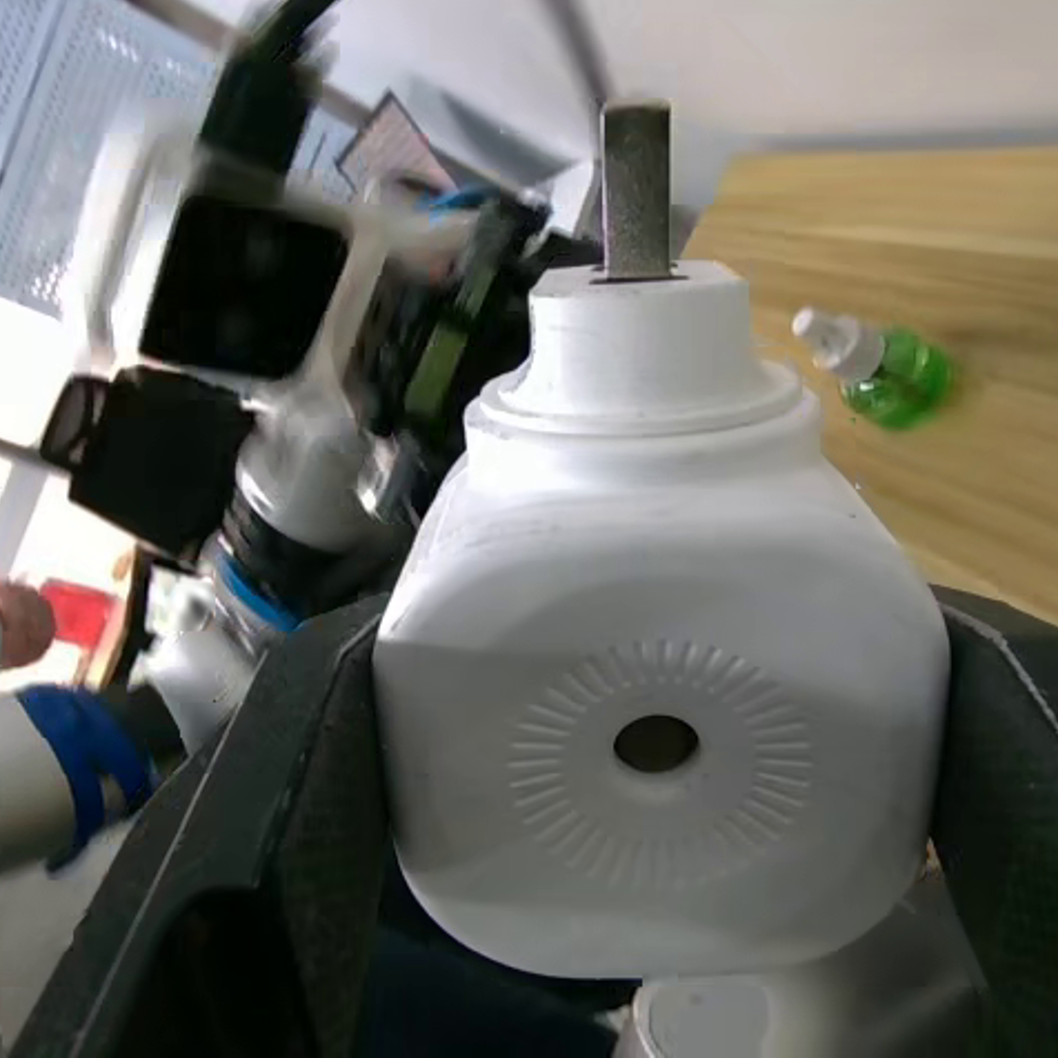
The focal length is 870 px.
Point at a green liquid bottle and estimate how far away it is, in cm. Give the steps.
Pixel: (894, 378)
Edge pixels: (846, 401), (885, 331)
Span in the image = sqrt((885 - 846)**2 + (401 - 331)**2) = 80 px
True span ~ 3.7 cm
Depth = focal length * true span / span in the image = 870 * 3.7 / 80 = 40.2 cm
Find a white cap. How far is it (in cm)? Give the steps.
Pixel: (845, 345)
Edge pixels: (823, 368), (849, 317)
Span in the image = sqrt((849 - 823)**2 + (368 - 317)**2) = 57 px
True span ~ 2.5 cm
Depth = focal length * true span / span in the image = 870 * 2.5 / 57 = 38.2 cm
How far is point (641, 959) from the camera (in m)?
0.093
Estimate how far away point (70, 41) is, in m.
1.081
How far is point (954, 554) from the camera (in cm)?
36.8
